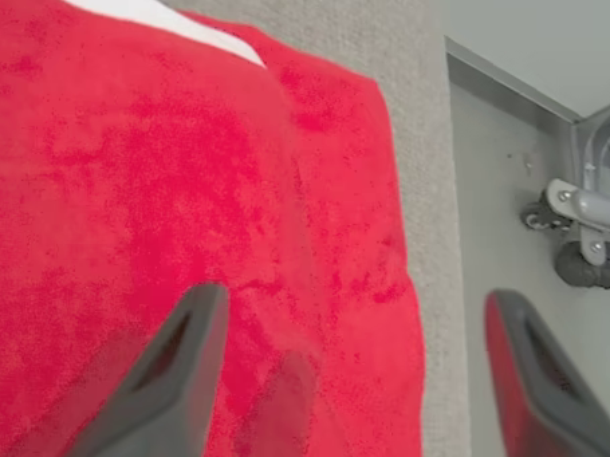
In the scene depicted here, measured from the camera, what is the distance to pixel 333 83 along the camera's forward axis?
0.22m

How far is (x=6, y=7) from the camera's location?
0.527 feet

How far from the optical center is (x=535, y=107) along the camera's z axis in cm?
90.7

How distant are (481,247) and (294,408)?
25.61 inches

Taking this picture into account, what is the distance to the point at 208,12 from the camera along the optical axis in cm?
21.8

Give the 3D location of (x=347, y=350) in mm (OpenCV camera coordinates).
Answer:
(13, 36, 192)

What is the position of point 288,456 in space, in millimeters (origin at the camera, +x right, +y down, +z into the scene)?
(-4, 60, 171)

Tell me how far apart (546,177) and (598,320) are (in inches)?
8.26

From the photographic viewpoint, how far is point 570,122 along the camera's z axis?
0.91 metres

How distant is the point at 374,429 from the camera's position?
0.19m

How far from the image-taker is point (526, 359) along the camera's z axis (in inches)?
3.40

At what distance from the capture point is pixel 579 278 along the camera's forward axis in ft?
2.82

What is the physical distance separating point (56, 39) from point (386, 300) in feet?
0.38

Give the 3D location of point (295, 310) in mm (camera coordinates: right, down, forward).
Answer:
(-2, 22, 181)

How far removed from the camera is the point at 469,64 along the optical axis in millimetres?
833
